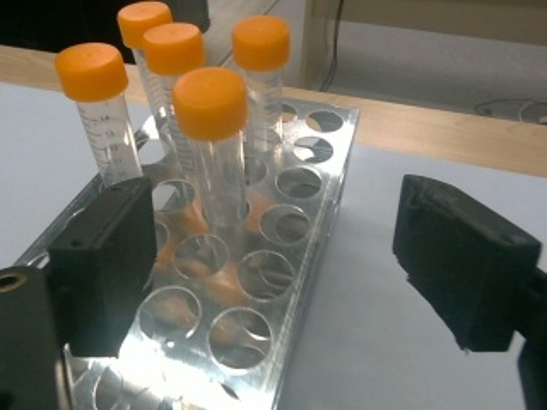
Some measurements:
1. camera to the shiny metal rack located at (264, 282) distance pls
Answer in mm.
About 125mm from the camera.
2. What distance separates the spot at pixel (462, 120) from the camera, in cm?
It's 35.1cm away.
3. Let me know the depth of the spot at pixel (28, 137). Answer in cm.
Maybe 29.3cm.
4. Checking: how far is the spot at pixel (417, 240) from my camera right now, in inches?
Approximately 3.6in.
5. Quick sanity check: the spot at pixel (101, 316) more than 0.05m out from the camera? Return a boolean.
True
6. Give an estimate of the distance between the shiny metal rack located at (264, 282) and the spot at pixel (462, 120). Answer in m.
Roughly 0.305m.
